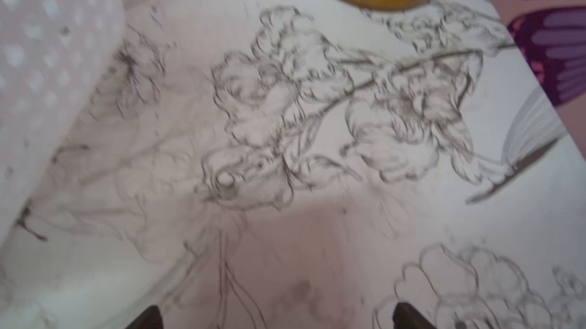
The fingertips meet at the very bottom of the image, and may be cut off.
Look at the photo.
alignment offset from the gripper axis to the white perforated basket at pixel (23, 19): Left: 0.09 m / up: 0.09 m.
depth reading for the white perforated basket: 0.09 m.
